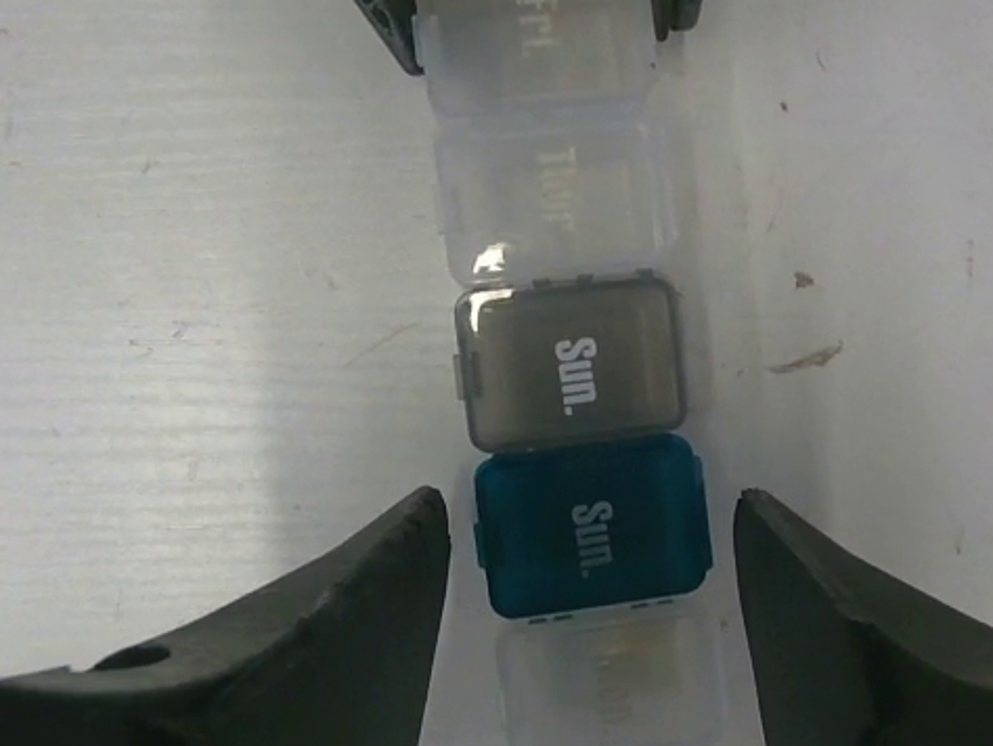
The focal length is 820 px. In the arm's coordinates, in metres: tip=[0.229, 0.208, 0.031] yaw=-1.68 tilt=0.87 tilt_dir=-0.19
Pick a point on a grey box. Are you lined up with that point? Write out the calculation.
Grey box: pixel (566, 363)
Where the gripper would land, going straight down: (592, 506)
Error right in the image ≈ -0.006 m
Error up in the image ≈ 0.026 m
Image right, in the arm's axes = (cos(yaw), sin(yaw)) = (cos(-1.68), sin(-1.68)) = (-0.109, -0.994)
Image up, in the arm's axes = (-sin(yaw), cos(yaw)) = (0.994, -0.109)
Move = error right · image right + error up · image up = -0.006 · (-0.109, -0.994) + 0.026 · (0.994, -0.109) = (0.026, 0.003) m
New position = tip + move = (0.229, 0.208) + (0.026, 0.003) = (0.255, 0.211) m
Length of the move = √(0.026² + 0.003²) = 0.026 m
Lined up (within 0.02 m)? 0.026 ≥ 0.02, so no
